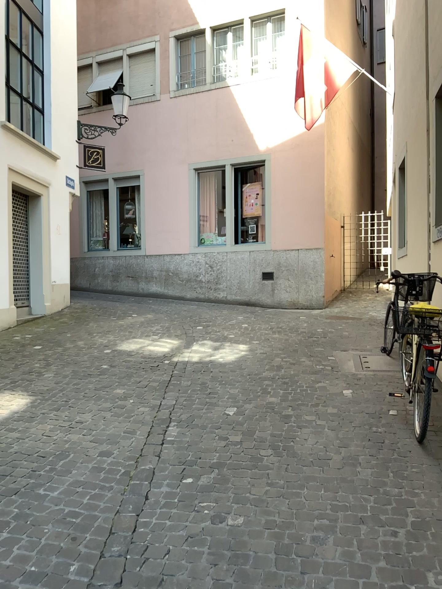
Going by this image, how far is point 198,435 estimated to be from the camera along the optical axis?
11.9 feet

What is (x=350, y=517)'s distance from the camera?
8.10 feet

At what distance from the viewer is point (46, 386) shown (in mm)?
4715

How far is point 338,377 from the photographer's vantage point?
4891mm

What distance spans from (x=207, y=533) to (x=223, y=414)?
1665mm

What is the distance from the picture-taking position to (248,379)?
4.96 meters

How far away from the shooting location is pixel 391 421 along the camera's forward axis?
3750 millimetres

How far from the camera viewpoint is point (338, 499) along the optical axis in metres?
2.65

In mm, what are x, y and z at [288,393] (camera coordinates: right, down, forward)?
(599, 916, 4488)

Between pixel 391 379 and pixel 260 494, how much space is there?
2.50 meters

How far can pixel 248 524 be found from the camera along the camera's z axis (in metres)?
2.45

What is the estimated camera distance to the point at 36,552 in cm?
229

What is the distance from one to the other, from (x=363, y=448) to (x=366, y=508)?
758 mm

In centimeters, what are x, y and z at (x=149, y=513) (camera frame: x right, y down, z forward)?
(-38, 116, 260)

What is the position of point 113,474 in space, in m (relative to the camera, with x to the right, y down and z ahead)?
(-0.67, 1.12, 3.04)

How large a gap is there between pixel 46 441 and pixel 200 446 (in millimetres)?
1091
